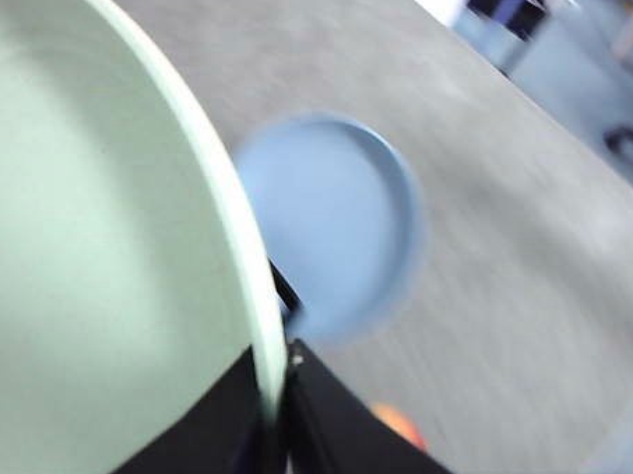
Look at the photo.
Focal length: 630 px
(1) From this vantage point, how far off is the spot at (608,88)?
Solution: I'd estimate 266.8 centimetres.
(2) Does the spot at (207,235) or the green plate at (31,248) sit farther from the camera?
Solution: The farther one is the green plate at (31,248).
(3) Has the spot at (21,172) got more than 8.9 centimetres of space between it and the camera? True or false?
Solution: True
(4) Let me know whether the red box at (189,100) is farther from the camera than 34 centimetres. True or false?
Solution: I don't see any red box in this image.
